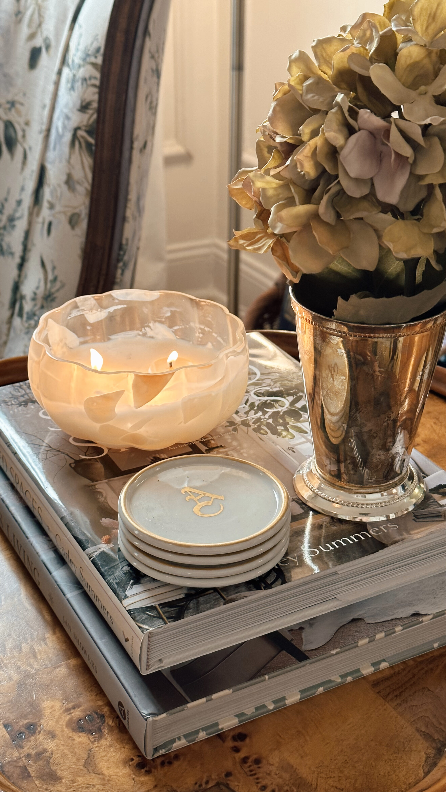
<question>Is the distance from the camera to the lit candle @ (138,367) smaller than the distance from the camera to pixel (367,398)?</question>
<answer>no</answer>
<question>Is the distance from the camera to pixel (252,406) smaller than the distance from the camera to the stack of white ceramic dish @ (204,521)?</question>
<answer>no</answer>
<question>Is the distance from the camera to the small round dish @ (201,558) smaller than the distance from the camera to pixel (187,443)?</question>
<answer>yes</answer>
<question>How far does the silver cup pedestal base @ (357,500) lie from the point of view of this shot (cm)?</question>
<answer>about 72.9 centimetres</answer>
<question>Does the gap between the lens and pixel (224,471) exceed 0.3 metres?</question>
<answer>yes</answer>
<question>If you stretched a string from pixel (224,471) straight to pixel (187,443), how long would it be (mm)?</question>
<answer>about 93 millimetres</answer>
